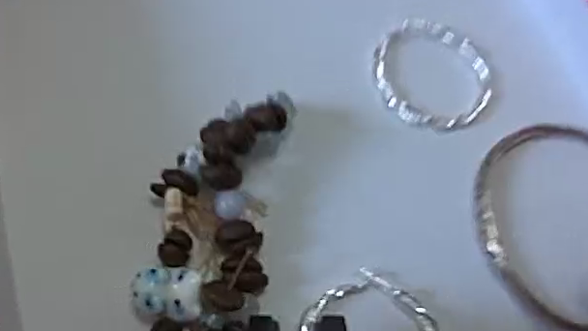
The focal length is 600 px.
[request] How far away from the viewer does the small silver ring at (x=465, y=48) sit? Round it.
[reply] 8 inches
